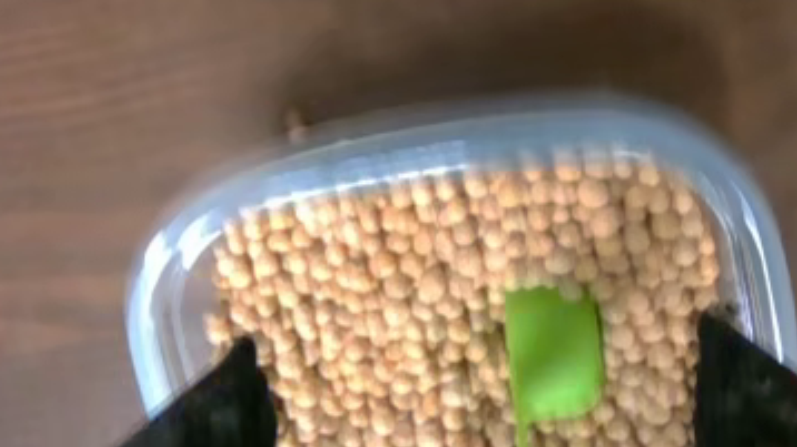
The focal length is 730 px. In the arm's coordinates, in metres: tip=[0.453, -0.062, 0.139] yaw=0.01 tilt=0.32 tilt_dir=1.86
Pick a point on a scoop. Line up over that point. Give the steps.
Scoop: at (550, 323)
Spot straight below the gripper: (496, 241)
Offset right in the picture ≈ 0.015 m
Offset up in the picture ≈ -0.021 m
Picture right, in the arm's axes = (cos(yaw), sin(yaw)) = (cos(0.01), sin(0.01)) = (1.000, 0.010)
Picture up, in the arm's axes = (-sin(yaw), cos(yaw)) = (-0.010, 1.000)
Move = offset right * picture right + offset up * picture up = 0.015 * (1.000, 0.010) + (-0.021) * (-0.010, 1.000) = (0.015, -0.021) m
New position = tip + move = (0.453, -0.062) + (0.015, -0.021) = (0.468, -0.083) m
Distance to move = sqrt(0.015^2 + (-0.021)^2) = 0.026 m
Lined up already (within 0.02 m)? 0.026 >= 0.02, so no
